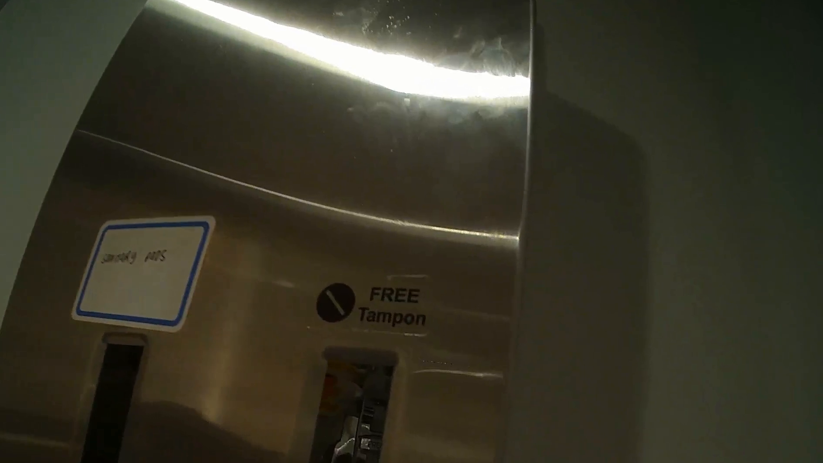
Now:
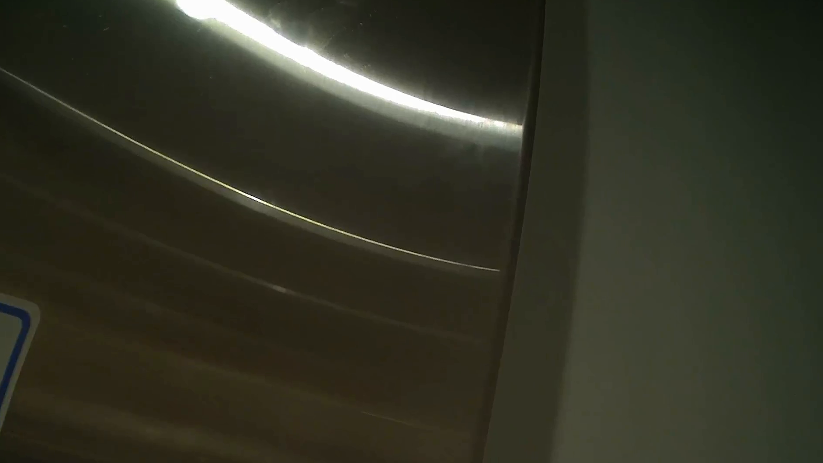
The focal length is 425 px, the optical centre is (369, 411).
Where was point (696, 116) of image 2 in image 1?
[632, 122]
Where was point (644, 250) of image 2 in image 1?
[591, 222]
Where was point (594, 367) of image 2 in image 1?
[561, 297]
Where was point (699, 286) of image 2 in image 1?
[632, 242]
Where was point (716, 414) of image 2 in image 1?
[647, 322]
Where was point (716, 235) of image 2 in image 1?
[645, 207]
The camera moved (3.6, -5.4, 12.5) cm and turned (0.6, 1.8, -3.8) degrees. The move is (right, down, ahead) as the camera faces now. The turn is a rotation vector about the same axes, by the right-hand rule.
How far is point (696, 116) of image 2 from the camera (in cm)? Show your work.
Match in image 1: (632, 122)
Lens distortion: too large to triangulate
Depth by eye ≈ 22.8 cm
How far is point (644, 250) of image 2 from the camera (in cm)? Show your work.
Match in image 1: (591, 222)
Lens distortion: too large to triangulate
Depth by eye ≈ 20.7 cm
